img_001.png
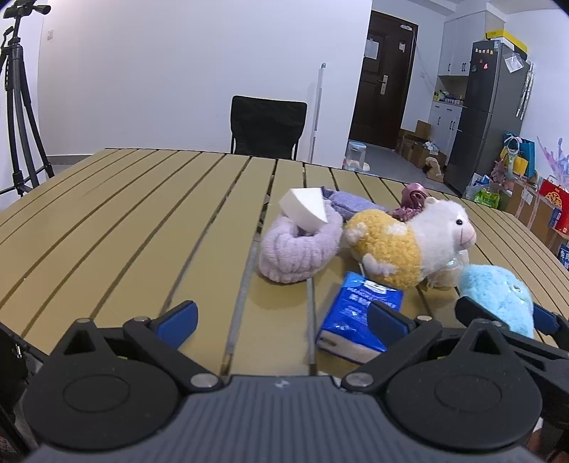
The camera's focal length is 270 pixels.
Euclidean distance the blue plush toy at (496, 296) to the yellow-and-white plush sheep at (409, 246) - 9.0 centimetres
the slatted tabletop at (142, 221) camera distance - 30.1 centimetres
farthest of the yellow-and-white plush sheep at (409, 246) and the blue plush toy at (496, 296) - the yellow-and-white plush sheep
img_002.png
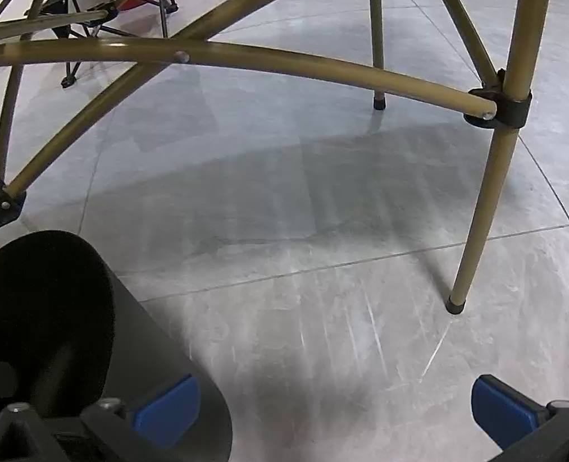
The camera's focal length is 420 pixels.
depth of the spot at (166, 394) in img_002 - 11.0 centimetres
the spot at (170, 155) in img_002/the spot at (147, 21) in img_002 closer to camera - the spot at (170, 155) in img_002
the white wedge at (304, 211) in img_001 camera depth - 22.7 centimetres
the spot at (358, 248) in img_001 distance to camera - 25.6 centimetres
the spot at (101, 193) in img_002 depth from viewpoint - 74.5 centimetres
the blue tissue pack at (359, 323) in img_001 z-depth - 17.6 centimetres
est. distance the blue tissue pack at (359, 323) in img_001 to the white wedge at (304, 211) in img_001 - 10.4 centimetres
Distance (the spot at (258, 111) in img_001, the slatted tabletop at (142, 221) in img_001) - 104.3 centimetres
